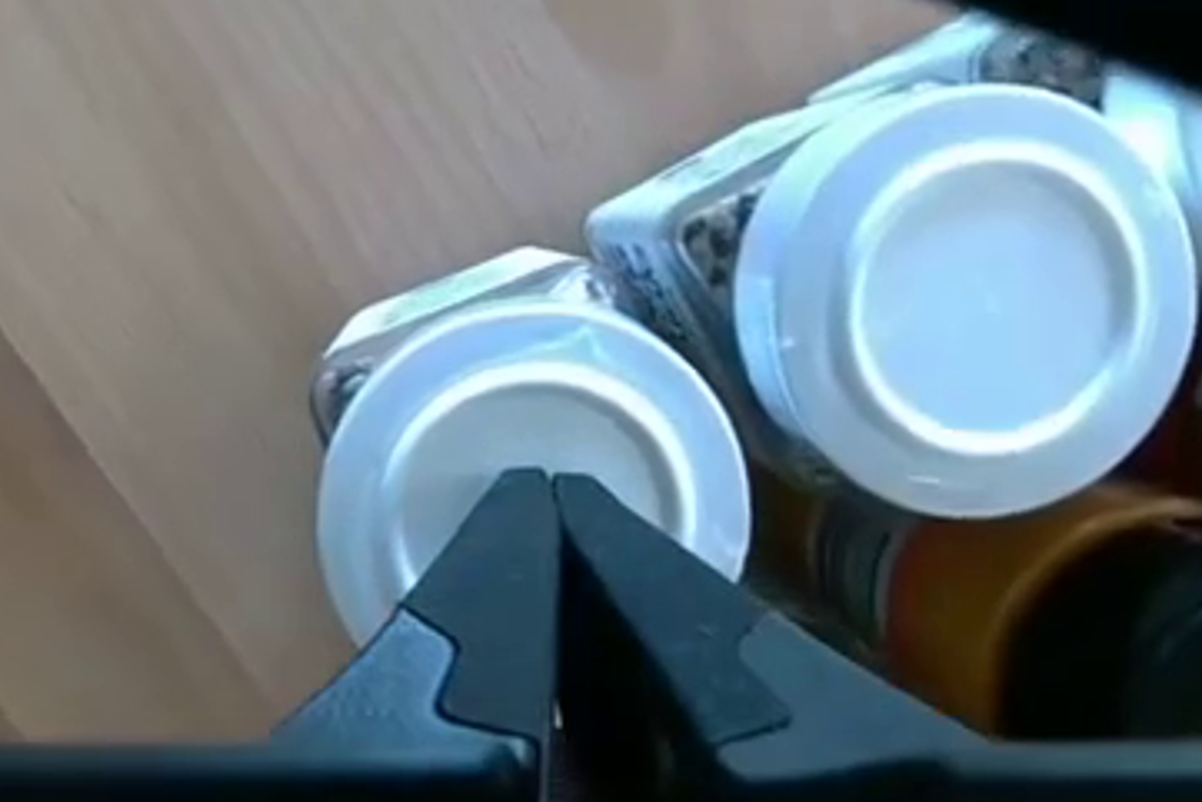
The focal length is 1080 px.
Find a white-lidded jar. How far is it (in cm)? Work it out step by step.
Location: (967, 277)
Edge pixels: (734, 301), (1197, 301)
Size in pixels = 1197 − 734 = 463 px
Real size ≈ 4.4 cm
Distance = focal length × real size ÷ size in pixels = 1080 × 4.4 ÷ 463 = 10.3 cm
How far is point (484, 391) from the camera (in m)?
0.10
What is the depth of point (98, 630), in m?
0.26
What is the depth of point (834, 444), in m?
0.11
